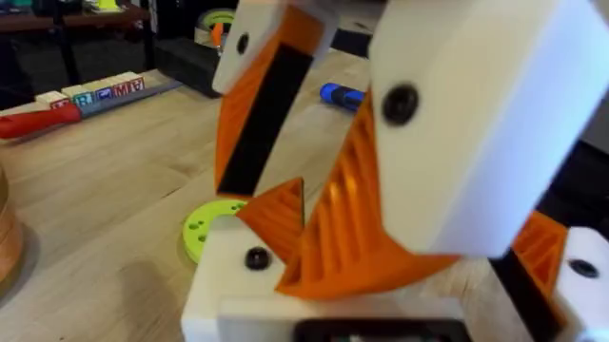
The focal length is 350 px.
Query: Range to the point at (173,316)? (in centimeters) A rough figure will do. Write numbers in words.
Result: twenty-nine centimetres
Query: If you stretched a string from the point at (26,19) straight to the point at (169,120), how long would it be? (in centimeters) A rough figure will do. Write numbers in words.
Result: one hundred one centimetres
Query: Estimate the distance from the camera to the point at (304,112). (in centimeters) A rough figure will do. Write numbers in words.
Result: sixty-four centimetres
